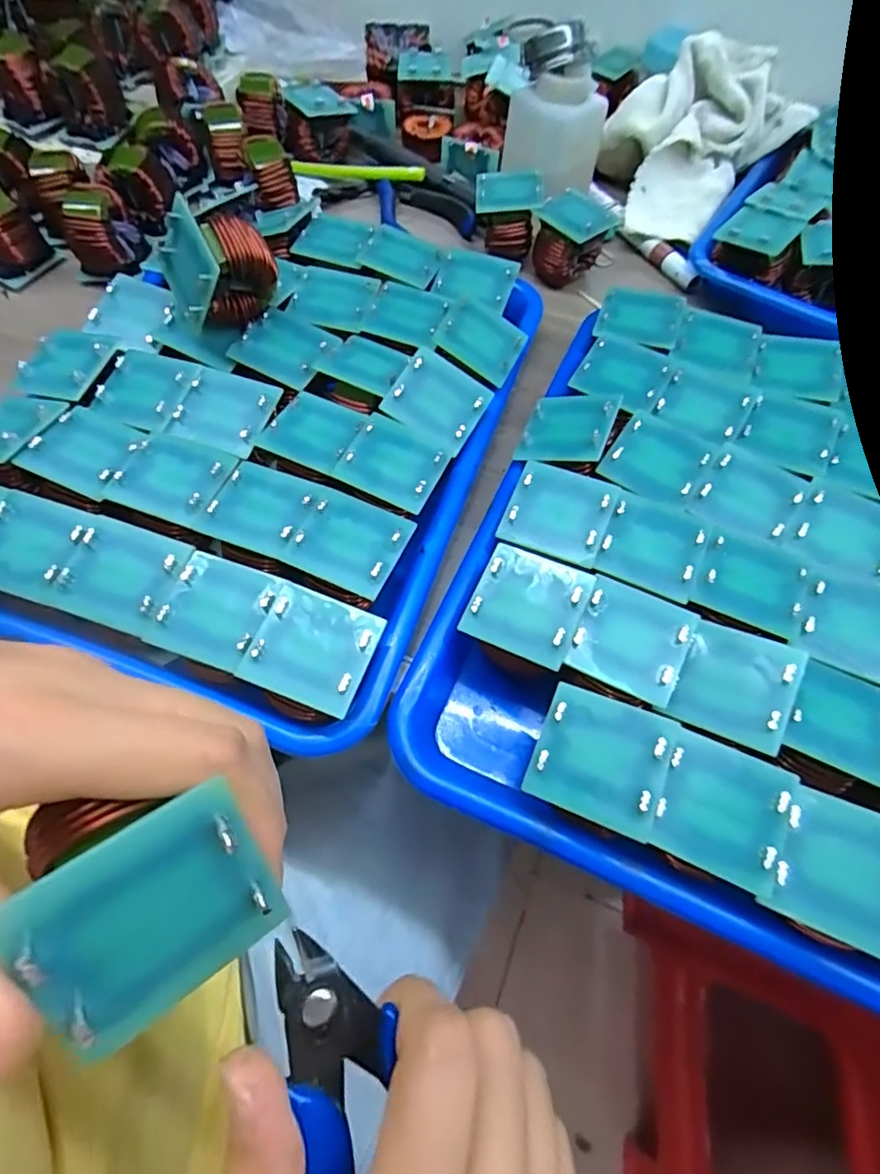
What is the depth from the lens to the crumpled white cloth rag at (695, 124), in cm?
43.6
